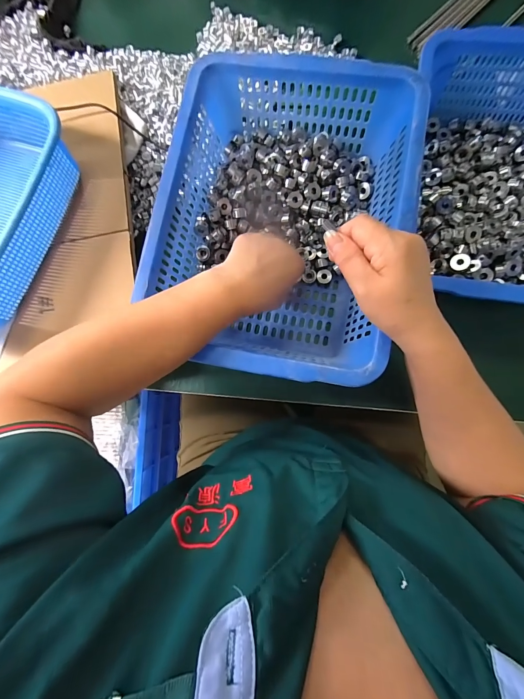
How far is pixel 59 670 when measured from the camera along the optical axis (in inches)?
5.14

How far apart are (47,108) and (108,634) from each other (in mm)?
472

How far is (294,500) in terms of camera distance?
0.715ft

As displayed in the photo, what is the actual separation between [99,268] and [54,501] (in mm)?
283

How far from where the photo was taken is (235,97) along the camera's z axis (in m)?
0.387

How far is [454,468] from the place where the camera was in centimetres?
30.4

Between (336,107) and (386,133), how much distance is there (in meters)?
0.070

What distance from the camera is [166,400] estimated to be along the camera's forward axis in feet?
2.853

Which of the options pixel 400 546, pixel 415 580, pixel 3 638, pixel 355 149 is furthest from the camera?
pixel 355 149

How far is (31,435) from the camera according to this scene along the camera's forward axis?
0.707ft

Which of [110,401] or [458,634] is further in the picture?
[110,401]

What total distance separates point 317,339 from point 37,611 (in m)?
0.350

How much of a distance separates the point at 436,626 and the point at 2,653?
0.198 m

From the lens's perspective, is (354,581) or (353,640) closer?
(353,640)

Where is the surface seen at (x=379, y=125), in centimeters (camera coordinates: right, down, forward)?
(14.8, -28.2, 38.4)

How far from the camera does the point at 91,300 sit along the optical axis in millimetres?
369

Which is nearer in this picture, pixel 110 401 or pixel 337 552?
pixel 337 552

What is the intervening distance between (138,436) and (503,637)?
2.412 ft

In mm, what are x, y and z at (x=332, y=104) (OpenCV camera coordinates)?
(87, -302, 375)

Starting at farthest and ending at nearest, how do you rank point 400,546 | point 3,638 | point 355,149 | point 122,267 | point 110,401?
point 355,149 > point 122,267 > point 110,401 > point 400,546 > point 3,638

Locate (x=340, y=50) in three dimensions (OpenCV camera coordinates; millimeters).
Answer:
(118, -450, 459)

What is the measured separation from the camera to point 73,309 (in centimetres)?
36.9

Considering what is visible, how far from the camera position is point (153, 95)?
447 mm
